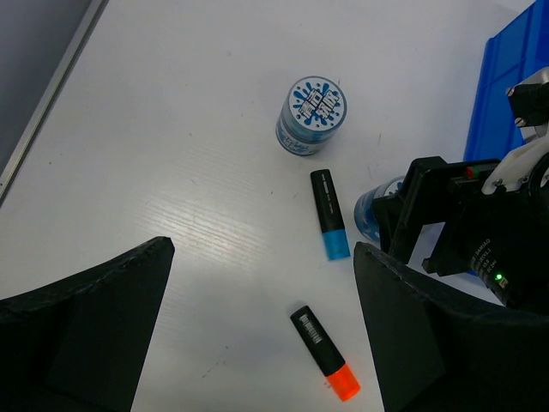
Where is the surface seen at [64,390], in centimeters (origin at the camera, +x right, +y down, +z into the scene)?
(-4.9, 4.2, 7.7)

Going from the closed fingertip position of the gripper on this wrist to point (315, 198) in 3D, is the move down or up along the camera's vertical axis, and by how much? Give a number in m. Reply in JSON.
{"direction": "up", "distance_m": 0.029}

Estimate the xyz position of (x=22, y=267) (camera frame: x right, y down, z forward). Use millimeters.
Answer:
(-256, 59, 338)

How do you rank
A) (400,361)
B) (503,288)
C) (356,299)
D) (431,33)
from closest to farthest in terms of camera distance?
(400,361) < (503,288) < (356,299) < (431,33)

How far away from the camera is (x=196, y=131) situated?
389 millimetres

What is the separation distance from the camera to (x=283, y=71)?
419 millimetres

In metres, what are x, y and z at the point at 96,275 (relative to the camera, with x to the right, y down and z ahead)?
(-0.052, 0.019, 0.097)

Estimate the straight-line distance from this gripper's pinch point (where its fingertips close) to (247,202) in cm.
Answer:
23.7

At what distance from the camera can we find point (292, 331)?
1.207 ft

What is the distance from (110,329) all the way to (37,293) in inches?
0.87

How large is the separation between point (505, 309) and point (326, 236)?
1.005ft

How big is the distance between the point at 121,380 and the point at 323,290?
29.8 centimetres

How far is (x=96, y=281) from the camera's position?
9.2 centimetres

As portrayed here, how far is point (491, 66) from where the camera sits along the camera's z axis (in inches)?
17.47

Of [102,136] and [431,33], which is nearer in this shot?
[102,136]

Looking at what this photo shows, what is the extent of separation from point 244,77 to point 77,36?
20.4 centimetres

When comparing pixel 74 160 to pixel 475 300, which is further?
pixel 74 160

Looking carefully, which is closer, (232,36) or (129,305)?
(129,305)

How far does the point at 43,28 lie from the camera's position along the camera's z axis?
1.224 ft

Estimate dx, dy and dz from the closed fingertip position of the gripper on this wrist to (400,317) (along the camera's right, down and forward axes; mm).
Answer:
(41, 14, -55)

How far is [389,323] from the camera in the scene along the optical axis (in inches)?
4.02

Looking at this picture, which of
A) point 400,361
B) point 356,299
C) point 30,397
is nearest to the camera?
point 30,397

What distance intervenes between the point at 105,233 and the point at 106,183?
5.4cm

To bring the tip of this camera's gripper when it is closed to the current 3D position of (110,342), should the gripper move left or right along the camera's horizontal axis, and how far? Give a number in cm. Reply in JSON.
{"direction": "left", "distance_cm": 4.1}

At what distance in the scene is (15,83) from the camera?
14.21 inches

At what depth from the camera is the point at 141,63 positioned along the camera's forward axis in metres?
0.392

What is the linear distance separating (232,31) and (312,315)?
1.159 ft
